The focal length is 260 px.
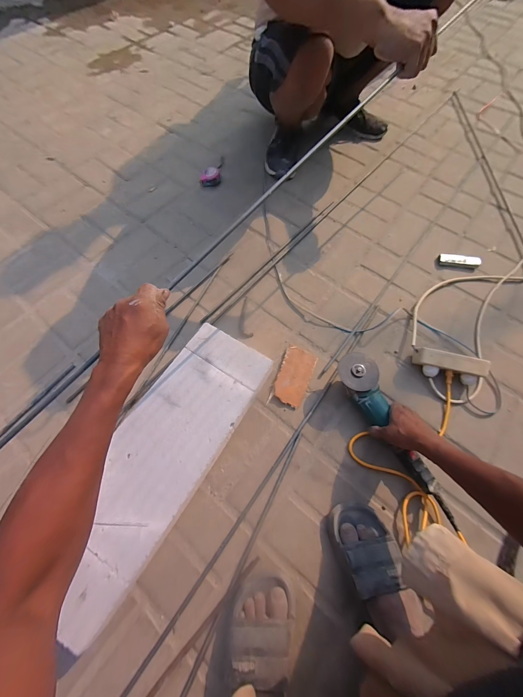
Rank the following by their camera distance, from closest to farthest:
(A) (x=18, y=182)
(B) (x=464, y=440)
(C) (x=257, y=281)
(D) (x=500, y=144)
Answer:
1. (B) (x=464, y=440)
2. (C) (x=257, y=281)
3. (A) (x=18, y=182)
4. (D) (x=500, y=144)

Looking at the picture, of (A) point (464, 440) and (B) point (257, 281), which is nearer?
(A) point (464, 440)

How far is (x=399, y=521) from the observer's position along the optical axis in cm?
54.0

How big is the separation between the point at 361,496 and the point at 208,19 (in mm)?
2163

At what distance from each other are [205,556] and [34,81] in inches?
71.68

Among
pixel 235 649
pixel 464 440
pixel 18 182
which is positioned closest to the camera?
pixel 235 649

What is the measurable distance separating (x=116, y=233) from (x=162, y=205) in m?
0.180

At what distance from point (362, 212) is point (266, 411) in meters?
0.739

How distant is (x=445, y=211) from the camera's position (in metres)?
0.894

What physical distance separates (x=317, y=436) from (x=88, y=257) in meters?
0.838

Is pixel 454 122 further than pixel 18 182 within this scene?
Yes

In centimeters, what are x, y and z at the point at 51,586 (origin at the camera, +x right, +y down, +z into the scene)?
(-19.4, 22.1, 24.3)

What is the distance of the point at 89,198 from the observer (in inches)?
34.94

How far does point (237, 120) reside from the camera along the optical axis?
1069 mm

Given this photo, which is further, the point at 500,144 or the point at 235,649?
the point at 500,144

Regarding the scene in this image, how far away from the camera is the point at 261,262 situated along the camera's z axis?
2.640ft

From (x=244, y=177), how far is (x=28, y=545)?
1.052 meters

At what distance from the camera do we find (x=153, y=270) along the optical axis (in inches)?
30.80

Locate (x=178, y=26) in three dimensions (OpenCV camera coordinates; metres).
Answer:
(-0.399, -1.557, 1.268)

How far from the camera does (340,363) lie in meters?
0.613

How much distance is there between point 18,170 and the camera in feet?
2.998

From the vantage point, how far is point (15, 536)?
23.6cm

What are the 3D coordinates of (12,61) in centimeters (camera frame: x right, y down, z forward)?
(-104.4, -120.4, 110.3)
